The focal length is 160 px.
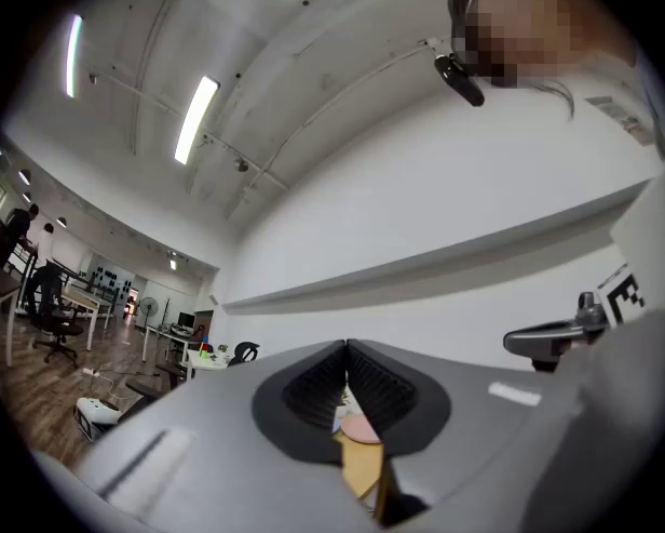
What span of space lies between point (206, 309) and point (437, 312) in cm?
512.0

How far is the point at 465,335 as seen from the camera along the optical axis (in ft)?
1.698

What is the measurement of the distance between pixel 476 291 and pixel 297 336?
45.76 inches

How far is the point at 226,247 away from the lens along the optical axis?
2853 millimetres

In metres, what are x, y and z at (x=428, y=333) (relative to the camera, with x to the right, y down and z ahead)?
(0.422, 0.302, 0.627)

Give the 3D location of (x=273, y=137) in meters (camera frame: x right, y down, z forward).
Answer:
(-0.750, -1.600, 1.636)

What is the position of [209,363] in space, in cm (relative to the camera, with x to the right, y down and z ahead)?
(-113.7, 90.5, 117.6)

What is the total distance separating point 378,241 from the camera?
2.631ft

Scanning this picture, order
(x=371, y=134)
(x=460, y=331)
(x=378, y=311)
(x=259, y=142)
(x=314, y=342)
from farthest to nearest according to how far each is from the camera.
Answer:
(x=259, y=142)
(x=371, y=134)
(x=314, y=342)
(x=378, y=311)
(x=460, y=331)

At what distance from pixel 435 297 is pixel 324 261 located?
2.177ft

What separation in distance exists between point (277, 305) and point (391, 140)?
1.792 meters

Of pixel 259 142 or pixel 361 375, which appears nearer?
pixel 361 375

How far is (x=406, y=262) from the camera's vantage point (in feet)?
2.318

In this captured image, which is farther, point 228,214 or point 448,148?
point 228,214

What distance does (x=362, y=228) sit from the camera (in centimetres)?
91.5

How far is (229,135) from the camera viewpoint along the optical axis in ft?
5.008

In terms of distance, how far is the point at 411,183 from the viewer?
793 millimetres

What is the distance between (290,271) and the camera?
125.3 centimetres

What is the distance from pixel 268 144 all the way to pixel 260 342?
2346 millimetres

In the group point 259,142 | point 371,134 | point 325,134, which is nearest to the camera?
point 371,134

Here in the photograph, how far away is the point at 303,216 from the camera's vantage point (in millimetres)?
1489

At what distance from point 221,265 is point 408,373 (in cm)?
339.5

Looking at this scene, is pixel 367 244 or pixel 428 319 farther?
pixel 367 244
